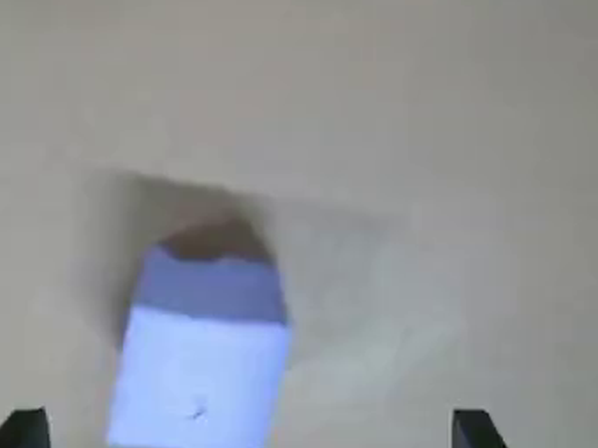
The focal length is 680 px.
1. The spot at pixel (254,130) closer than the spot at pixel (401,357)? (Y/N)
Y
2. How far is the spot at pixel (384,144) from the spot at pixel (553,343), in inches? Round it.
5
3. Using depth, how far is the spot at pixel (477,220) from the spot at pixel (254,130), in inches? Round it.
4
